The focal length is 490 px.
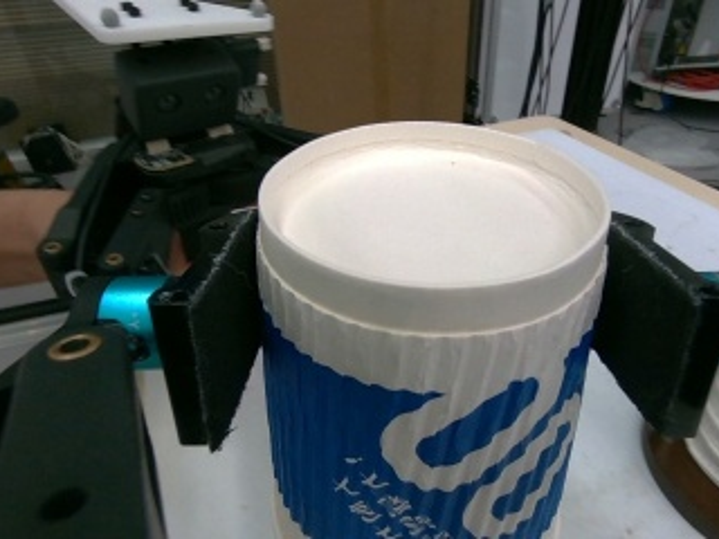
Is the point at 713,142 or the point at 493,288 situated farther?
the point at 713,142

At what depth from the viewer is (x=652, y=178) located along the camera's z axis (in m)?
0.49

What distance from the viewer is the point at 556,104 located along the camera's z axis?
1490 millimetres

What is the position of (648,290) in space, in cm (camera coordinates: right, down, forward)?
(4.9, 0.4, 7.9)

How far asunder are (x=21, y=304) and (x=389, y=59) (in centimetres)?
147.6

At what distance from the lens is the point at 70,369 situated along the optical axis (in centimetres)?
6.3

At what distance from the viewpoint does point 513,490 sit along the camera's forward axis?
3.32 inches

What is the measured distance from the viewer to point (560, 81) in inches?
57.79

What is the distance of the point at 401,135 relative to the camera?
0.11 metres

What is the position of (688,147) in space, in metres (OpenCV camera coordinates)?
(1.506, -0.560, 2.149)

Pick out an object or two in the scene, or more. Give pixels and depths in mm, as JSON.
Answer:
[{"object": "cup", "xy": [434, 337], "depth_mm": 67}]

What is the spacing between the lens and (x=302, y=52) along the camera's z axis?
1.78m

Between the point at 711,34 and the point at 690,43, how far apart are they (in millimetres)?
103

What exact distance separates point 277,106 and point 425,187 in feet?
7.59

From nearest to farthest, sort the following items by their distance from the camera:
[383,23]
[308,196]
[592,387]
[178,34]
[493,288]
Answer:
[493,288] → [308,196] → [178,34] → [592,387] → [383,23]

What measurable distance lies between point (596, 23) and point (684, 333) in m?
1.43

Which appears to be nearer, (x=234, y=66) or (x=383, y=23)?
(x=234, y=66)

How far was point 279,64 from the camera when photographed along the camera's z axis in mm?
1805
